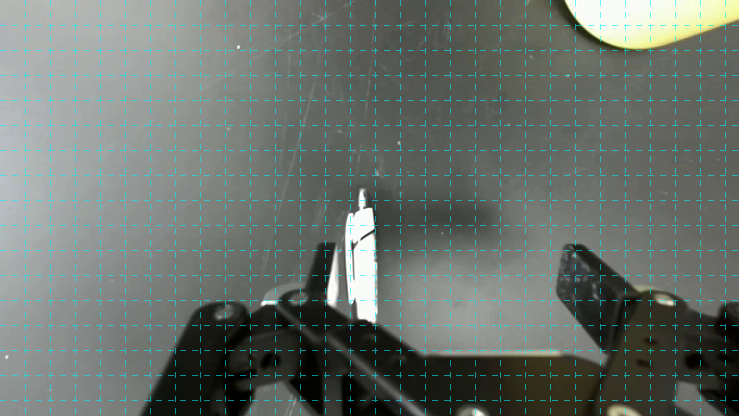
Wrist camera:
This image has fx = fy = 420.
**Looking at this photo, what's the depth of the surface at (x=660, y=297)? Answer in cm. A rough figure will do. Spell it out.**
Twelve centimetres.

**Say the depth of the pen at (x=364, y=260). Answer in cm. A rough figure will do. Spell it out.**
Twenty-one centimetres.

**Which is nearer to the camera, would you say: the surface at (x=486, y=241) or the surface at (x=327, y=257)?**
The surface at (x=327, y=257).

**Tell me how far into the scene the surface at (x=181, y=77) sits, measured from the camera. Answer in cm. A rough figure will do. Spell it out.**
Twenty centimetres.

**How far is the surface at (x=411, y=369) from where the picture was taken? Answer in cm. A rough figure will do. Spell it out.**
Eight centimetres.

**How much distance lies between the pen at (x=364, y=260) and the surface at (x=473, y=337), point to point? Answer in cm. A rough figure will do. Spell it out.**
Seven centimetres.

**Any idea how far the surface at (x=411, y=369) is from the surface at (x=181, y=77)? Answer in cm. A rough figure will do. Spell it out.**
Eighteen centimetres.

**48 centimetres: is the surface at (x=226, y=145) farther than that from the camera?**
Nope.

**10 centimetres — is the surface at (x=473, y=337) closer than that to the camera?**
Nope.

